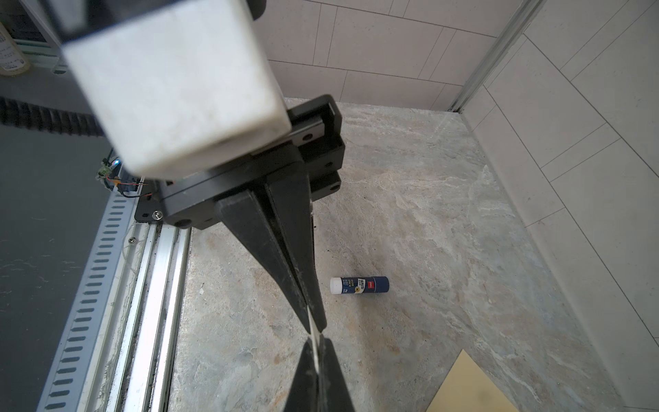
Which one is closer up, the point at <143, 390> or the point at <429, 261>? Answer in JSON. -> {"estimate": "point at <143, 390>"}
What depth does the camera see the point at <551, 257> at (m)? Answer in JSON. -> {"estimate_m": 0.513}
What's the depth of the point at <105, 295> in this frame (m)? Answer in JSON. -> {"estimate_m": 0.329}
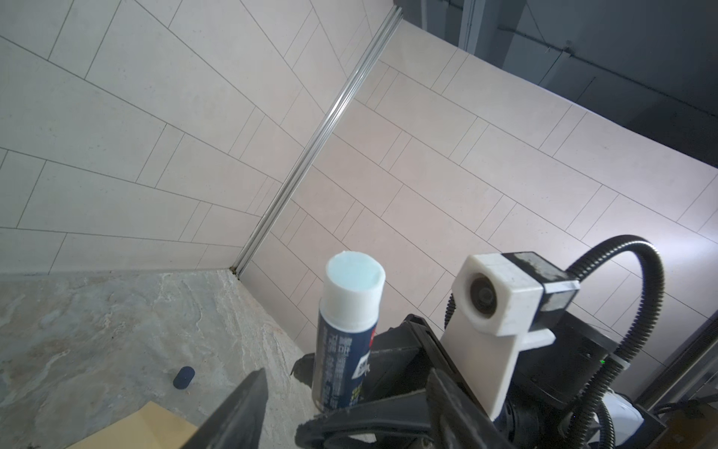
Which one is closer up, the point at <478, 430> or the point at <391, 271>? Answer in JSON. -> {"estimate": "point at <478, 430>"}
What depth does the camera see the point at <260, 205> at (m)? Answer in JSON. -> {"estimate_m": 0.825}
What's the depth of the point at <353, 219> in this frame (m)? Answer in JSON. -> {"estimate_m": 0.794}
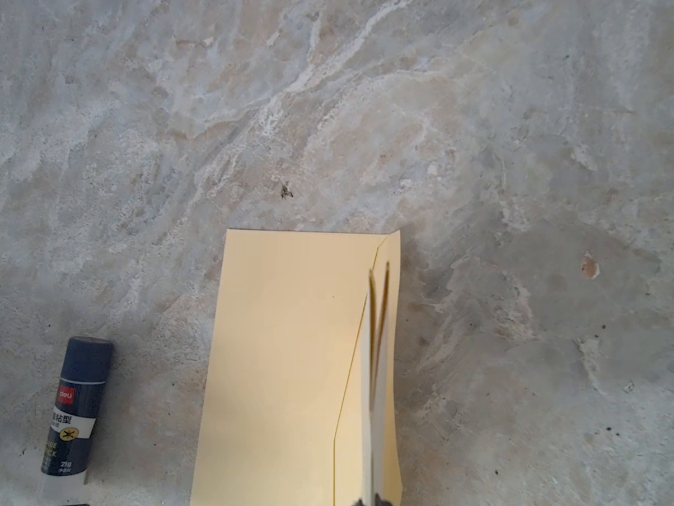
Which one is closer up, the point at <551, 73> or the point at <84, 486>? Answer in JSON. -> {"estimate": "point at <551, 73>"}
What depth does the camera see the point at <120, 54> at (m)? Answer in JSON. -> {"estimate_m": 0.339}
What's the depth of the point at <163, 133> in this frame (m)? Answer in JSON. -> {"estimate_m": 0.303}
